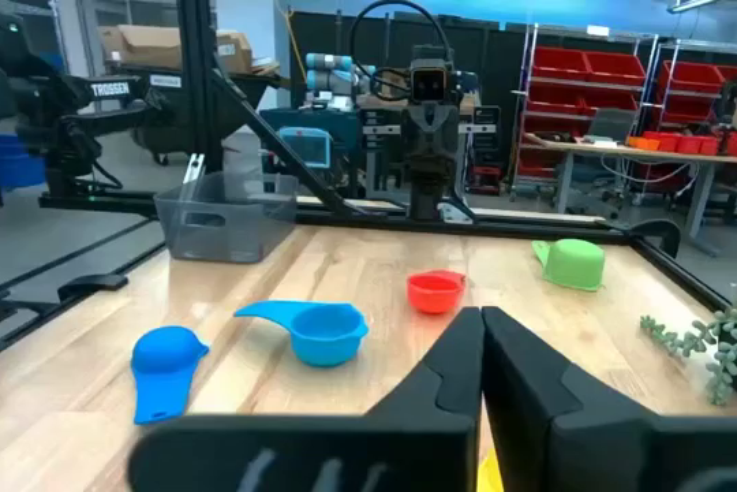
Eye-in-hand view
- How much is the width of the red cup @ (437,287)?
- The estimated width of the red cup @ (437,287) is 5.9 centimeters.
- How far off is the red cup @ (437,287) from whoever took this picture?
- From the lens, the red cup @ (437,287) is about 50.1 centimeters away.
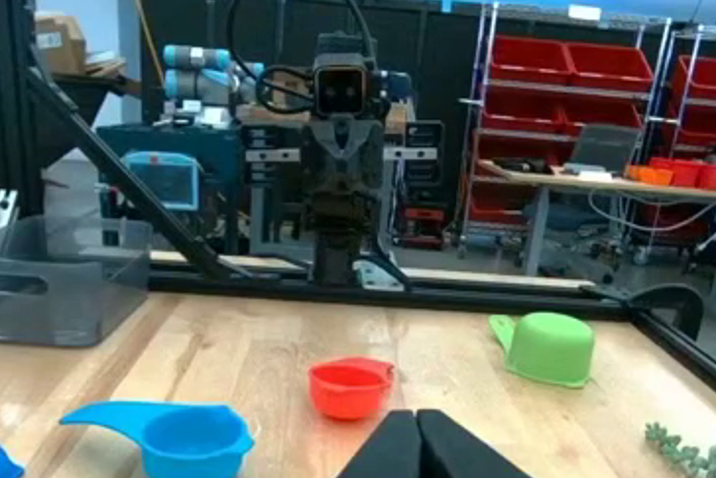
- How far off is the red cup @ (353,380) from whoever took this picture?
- From the lens, the red cup @ (353,380) is about 50.1 centimeters away.
